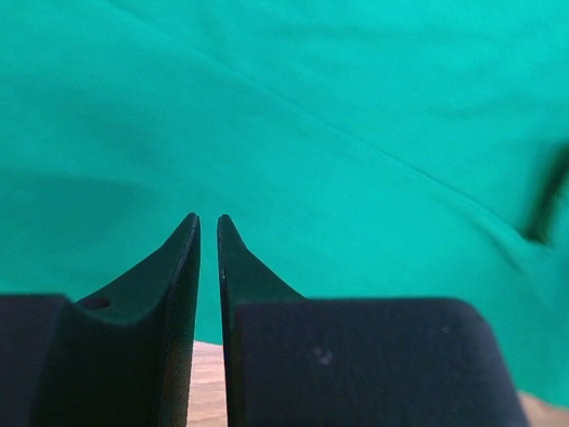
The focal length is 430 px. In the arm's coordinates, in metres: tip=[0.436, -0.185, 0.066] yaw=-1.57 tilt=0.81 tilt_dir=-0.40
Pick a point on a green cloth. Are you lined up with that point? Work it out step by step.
Green cloth: pixel (341, 79)
Where the gripper would land, going straight down: (173, 201)
Gap right in the image ≈ 0.087 m
Gap up in the image ≈ 0.055 m
Image right, in the arm's axes = (cos(yaw), sin(yaw)) = (cos(-1.57), sin(-1.57)) = (0.001, -1.000)
Image up, in the arm's axes = (-sin(yaw), cos(yaw)) = (1.000, 0.001)
Move = gap right × image right + gap up × image up = 0.087 × (0.001, -1.000) + 0.055 × (1.000, 0.001) = (0.055, -0.087) m
Target = tip + move = (0.436, -0.185) + (0.055, -0.087) = (0.491, -0.272) m
Length of the move = √(0.055² + (-0.087)²) = 0.103 m
Lined up (within 0.02 m)? 0.103 ≥ 0.02, so no
